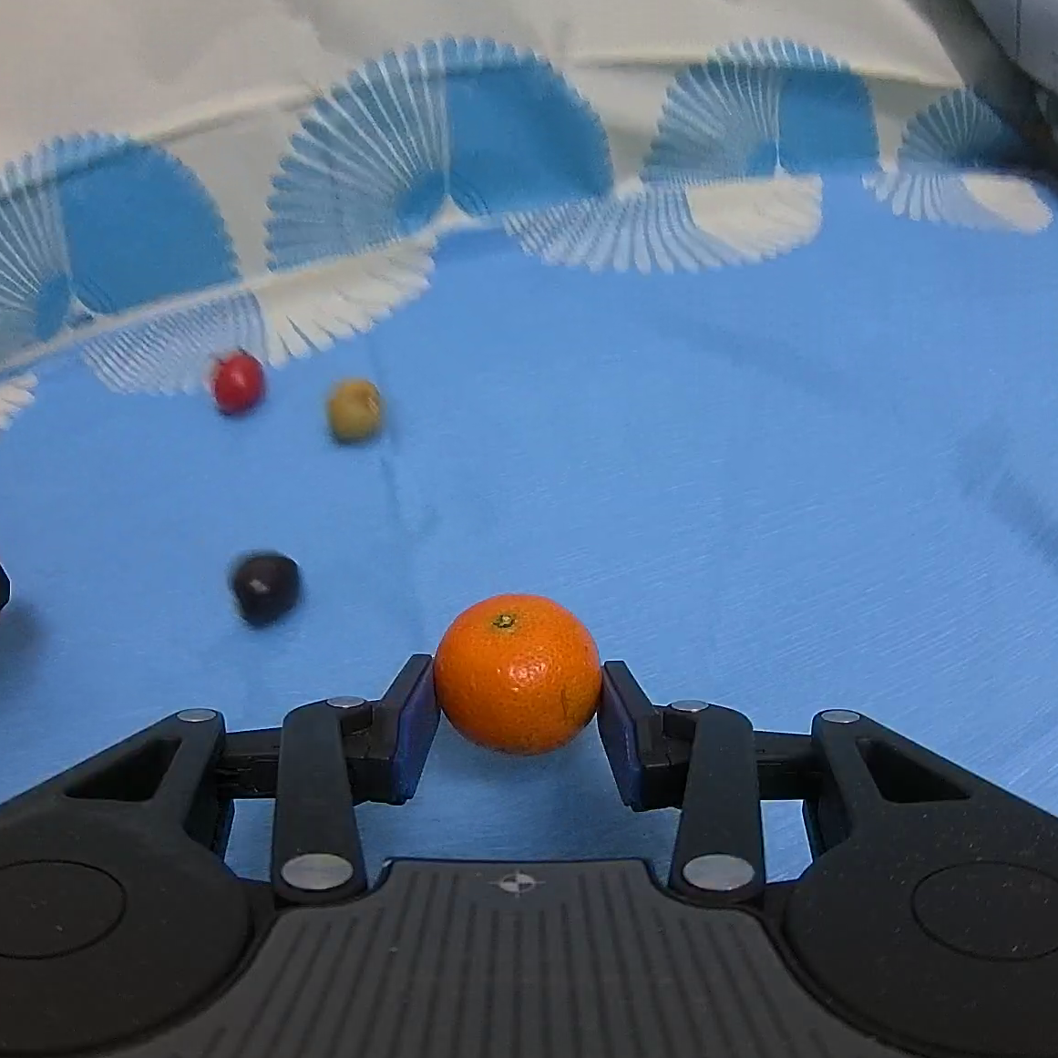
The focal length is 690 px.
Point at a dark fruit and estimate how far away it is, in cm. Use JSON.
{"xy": [264, 585], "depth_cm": 22.6}
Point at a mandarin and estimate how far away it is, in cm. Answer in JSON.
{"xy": [516, 687], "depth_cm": 12.3}
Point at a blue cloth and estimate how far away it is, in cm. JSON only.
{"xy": [798, 450], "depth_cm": 25.6}
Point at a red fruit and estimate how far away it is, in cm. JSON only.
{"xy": [237, 383], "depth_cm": 32.2}
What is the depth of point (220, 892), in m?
0.051
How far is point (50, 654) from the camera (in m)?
0.223
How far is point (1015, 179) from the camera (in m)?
0.504
